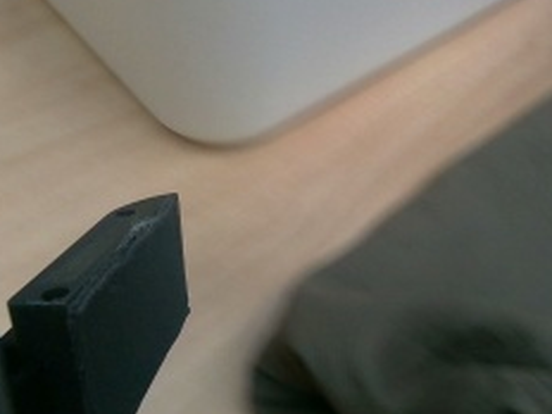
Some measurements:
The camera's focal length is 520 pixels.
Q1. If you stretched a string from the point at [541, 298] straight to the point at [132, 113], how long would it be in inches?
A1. 6.5 inches

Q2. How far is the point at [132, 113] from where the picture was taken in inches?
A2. 8.2 inches

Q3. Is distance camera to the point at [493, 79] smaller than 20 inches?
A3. Yep

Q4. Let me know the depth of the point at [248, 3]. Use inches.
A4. 5.5 inches

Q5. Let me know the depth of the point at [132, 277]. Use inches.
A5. 3.2 inches

